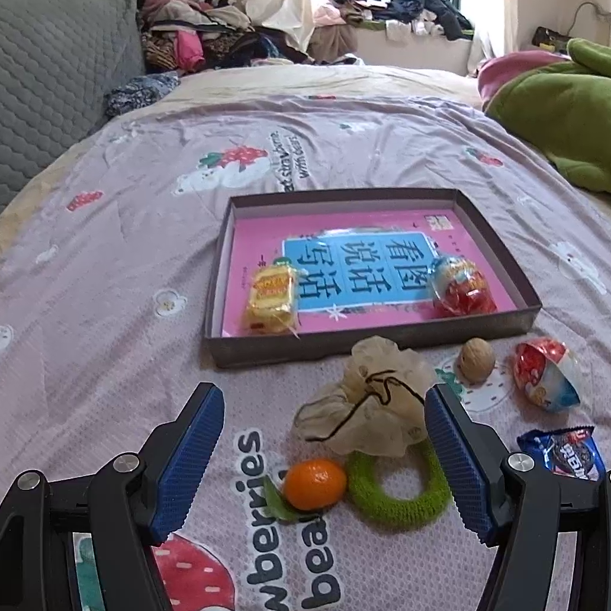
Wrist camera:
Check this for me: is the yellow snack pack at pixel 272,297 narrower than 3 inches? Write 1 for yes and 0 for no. 1
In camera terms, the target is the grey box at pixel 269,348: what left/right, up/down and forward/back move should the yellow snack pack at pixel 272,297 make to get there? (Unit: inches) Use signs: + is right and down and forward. -0.1, 1.6, -0.5
